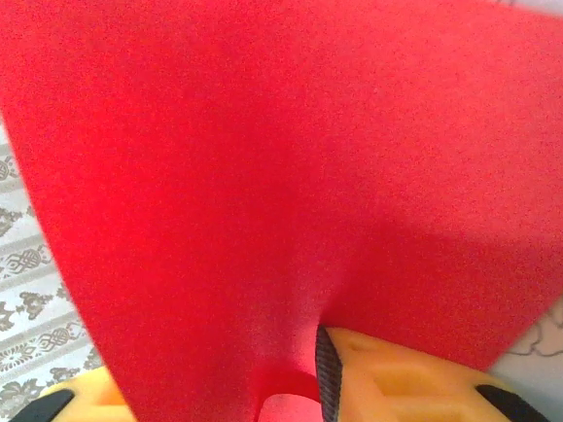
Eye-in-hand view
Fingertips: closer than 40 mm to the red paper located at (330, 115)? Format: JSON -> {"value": false}
